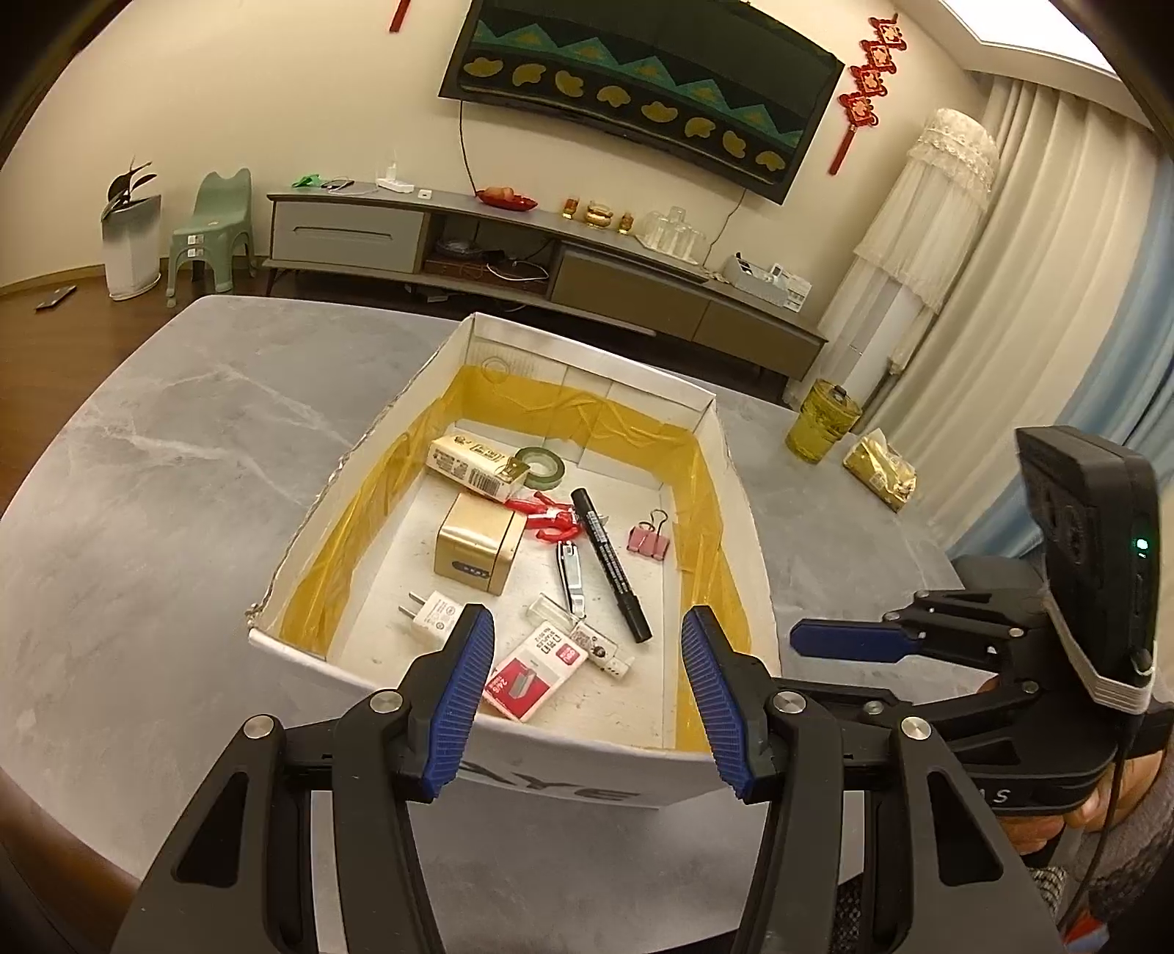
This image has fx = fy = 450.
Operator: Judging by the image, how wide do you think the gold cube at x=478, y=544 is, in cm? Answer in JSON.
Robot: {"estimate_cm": 5.2}
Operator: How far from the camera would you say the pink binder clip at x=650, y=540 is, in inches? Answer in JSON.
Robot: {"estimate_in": 15.2}
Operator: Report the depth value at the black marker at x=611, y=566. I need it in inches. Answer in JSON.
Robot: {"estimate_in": 13.5}
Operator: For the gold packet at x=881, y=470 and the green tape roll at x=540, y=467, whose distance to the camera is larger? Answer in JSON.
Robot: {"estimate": "gold packet"}
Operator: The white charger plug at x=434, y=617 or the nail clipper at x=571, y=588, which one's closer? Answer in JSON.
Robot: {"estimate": "white charger plug"}
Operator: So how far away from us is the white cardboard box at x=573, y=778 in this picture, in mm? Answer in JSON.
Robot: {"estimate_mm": 180}
